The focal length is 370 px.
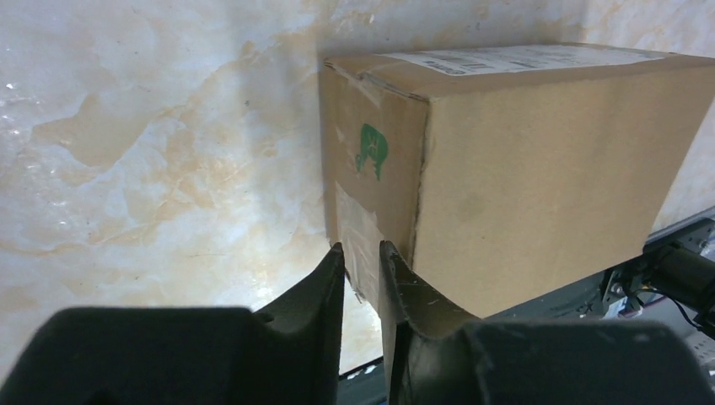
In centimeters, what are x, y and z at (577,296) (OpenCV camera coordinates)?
(25.7, 11.3, 43.4)

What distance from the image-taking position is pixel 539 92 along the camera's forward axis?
0.134 meters

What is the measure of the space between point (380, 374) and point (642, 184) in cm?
26.1

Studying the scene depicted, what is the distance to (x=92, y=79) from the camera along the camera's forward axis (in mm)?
153

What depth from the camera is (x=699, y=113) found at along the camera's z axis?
18.3 cm

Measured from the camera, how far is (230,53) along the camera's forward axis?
170 millimetres

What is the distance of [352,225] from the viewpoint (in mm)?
199

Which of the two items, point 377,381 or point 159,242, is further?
point 377,381

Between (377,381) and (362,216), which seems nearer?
(362,216)

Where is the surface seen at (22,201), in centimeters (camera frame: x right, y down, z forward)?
(-15.4, -0.1, 16.2)

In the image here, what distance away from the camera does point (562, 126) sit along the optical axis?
0.484 feet

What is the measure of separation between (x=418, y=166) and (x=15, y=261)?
0.640ft

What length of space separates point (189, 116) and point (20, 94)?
6.2 cm

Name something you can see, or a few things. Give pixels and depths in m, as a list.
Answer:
- tape (357, 234): 0.195 m

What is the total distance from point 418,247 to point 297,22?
12.2cm

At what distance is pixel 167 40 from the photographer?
0.157 m

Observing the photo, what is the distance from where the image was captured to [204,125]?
18.0 cm

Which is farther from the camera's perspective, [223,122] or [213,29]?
[223,122]
